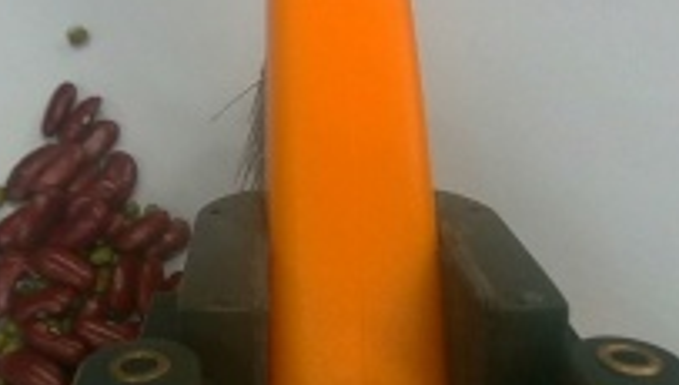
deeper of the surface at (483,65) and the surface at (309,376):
surface at (483,65)
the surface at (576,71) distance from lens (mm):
226
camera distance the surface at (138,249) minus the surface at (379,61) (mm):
80
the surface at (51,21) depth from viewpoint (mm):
200
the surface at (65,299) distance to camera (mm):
161
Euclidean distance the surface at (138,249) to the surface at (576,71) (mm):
139
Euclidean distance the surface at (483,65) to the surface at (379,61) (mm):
137
